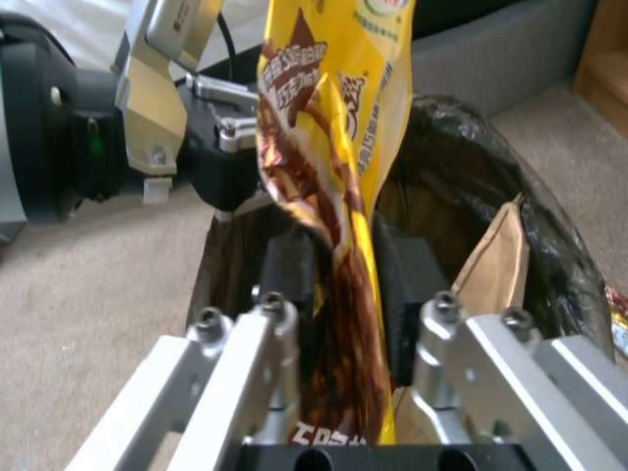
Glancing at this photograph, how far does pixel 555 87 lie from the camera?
2.659 feet

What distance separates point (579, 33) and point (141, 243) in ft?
3.776

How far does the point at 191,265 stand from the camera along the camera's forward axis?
766mm

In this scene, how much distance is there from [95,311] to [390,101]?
850 mm

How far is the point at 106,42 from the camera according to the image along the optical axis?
0.659 m

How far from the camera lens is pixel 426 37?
0.713 metres

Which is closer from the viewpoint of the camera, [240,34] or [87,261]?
[240,34]

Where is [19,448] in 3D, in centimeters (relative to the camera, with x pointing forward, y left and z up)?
(61.0, 56.5, -30.5)

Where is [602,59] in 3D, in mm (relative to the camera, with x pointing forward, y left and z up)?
(719, -658, 303)

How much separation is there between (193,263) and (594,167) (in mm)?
897

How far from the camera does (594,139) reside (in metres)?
0.694

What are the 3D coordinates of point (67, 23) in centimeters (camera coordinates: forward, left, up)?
(64.1, 49.9, 32.5)

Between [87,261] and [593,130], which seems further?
[87,261]

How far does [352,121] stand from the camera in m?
0.124

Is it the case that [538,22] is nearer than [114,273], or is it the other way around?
[538,22]

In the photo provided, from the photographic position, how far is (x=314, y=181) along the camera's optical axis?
0.125 meters

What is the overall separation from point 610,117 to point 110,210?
4.289 feet

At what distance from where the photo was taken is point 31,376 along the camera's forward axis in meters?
0.693

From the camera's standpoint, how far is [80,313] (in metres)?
0.762

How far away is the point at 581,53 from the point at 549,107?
135 millimetres

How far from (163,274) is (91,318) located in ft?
0.596
